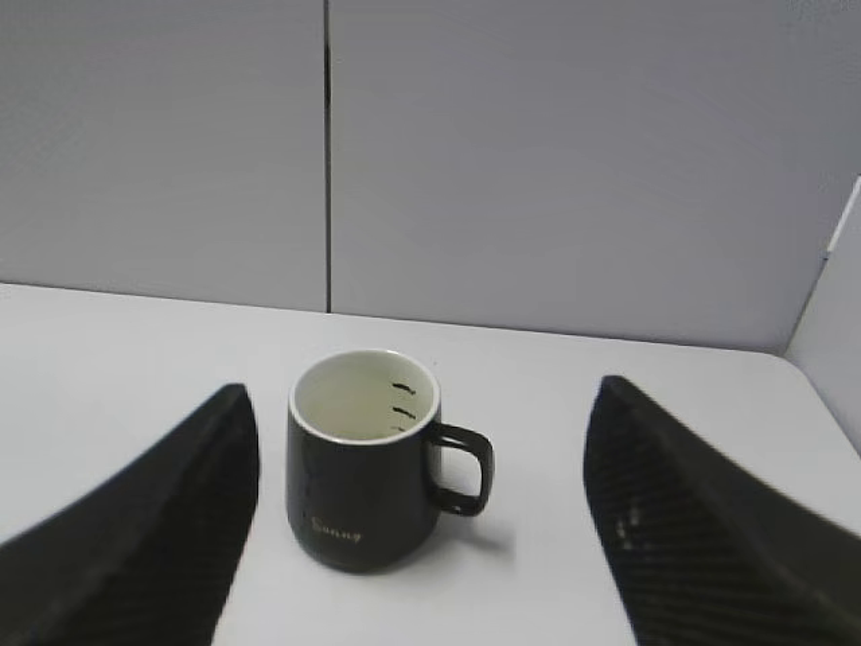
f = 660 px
forward gripper travel left to the black mug: 16 cm
Gripper-view vertical move to the black mug: down
side offset from the fingertips to the black mug: left 3 cm
